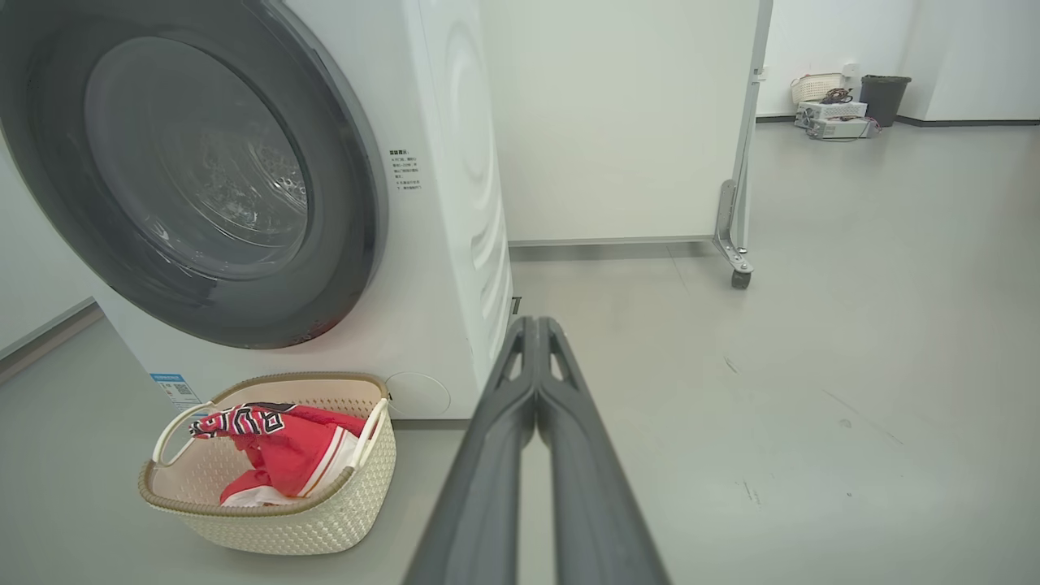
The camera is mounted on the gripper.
The true width of the basket at (x=312, y=526) is 29.2 centimetres.
The depth of the dark wheel at (x=742, y=277) is 91.4 centimetres.
The distance from the camera to the white washing machine is 45.7 centimetres.
